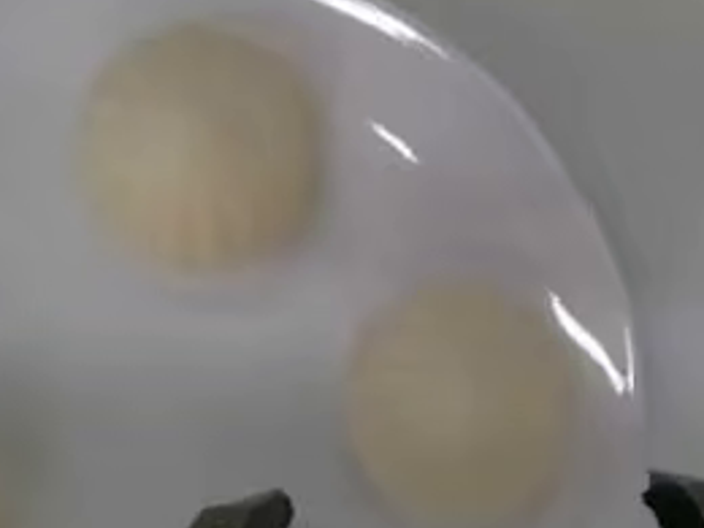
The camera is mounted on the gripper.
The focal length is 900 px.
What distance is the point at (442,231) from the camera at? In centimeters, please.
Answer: ~32.6 centimeters.
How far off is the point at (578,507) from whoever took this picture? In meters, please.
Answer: ~0.318 meters.
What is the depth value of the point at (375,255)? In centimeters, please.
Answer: ~32.1 centimeters.
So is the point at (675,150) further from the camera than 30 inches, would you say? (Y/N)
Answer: N.
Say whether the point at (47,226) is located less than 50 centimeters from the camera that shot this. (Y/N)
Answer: Y.
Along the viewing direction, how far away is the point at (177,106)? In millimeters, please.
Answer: ~309 millimeters.
